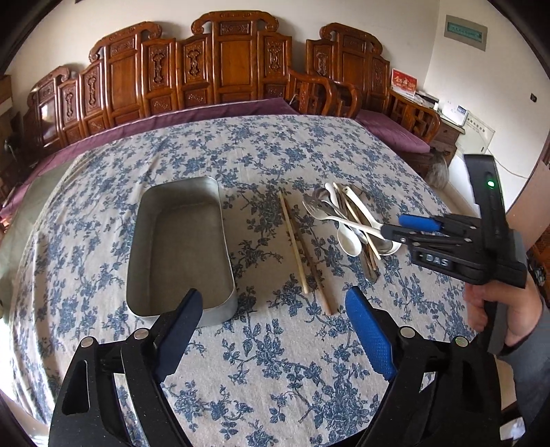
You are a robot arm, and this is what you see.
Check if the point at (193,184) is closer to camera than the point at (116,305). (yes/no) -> No.
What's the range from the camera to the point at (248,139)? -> 0.507 m.
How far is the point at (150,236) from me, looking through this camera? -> 0.283 m.
